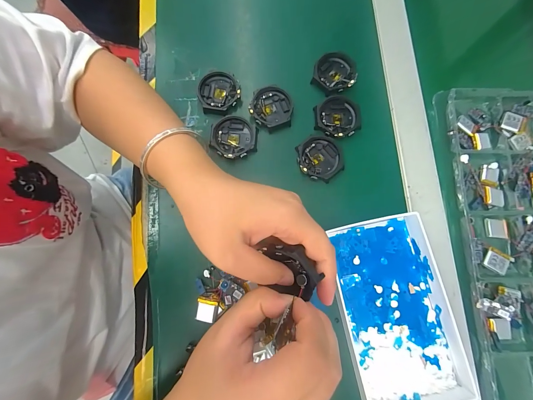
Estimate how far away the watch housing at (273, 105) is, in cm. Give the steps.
Opposite edges: (270, 86), (270, 130)
Actual span ≈ 5.2 cm
Span in the image = 130 - 86 = 44 px
Focal length ≈ 250 px
Depth = focal length * actual span / span in the image = 250 * 5.2 / 44 = 29.5 cm
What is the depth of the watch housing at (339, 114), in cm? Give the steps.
Opposite edges: (314, 116), (360, 116)
Actual span ≈ 5.4 cm
Span in the image = 360 - 314 = 46 px
Depth = focal length * actual span / span in the image = 250 * 5.4 / 46 = 29.3 cm
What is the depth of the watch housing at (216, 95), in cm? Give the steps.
Opposite edges: (219, 71), (219, 114)
Actual span ≈ 5.1 cm
Span in the image = 114 - 71 = 43 px
Depth = focal length * actual span / span in the image = 250 * 5.1 / 43 = 29.7 cm
